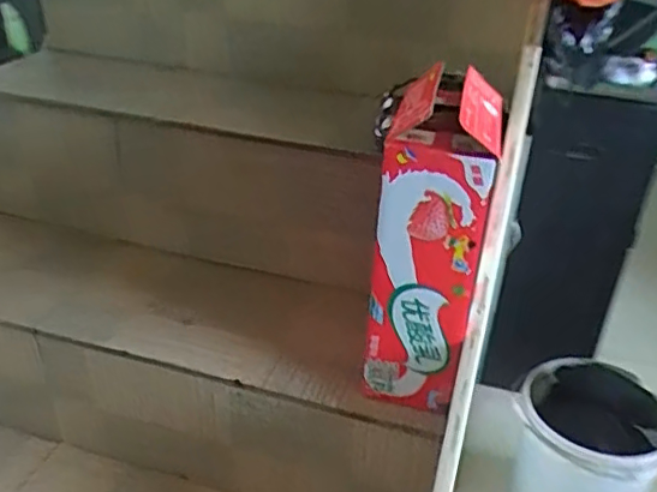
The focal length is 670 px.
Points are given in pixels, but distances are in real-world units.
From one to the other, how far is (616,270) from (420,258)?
1141 millimetres

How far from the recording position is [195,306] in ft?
3.501

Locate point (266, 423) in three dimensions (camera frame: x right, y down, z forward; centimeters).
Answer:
(-8.6, 24.3, 92.2)

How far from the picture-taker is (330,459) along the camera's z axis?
0.893 meters

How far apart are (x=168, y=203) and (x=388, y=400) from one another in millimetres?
573

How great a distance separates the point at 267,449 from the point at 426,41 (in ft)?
2.309

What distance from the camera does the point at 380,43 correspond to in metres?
1.105

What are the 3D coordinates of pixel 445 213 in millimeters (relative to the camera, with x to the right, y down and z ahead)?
(124, -35, 710)

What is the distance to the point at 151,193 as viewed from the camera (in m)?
1.175

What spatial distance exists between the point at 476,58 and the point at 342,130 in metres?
0.254

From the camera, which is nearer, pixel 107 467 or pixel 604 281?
pixel 107 467

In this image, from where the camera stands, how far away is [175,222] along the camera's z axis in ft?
4.055

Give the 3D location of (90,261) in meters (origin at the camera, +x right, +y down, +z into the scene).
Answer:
(-0.401, 0.025, 1.140)

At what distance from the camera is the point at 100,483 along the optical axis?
103.8 cm

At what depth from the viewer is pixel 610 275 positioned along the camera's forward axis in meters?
1.695

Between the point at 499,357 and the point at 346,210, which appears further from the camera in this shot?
the point at 499,357

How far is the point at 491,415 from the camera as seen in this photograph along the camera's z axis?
181.7 cm

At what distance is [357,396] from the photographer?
2.800ft

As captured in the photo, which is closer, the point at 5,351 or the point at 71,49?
the point at 5,351

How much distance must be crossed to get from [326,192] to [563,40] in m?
0.436

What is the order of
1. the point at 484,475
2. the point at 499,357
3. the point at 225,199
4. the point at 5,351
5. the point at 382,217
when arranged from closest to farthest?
the point at 382,217, the point at 5,351, the point at 225,199, the point at 484,475, the point at 499,357

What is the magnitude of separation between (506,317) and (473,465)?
15.48 inches

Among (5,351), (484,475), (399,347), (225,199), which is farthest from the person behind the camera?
(484,475)
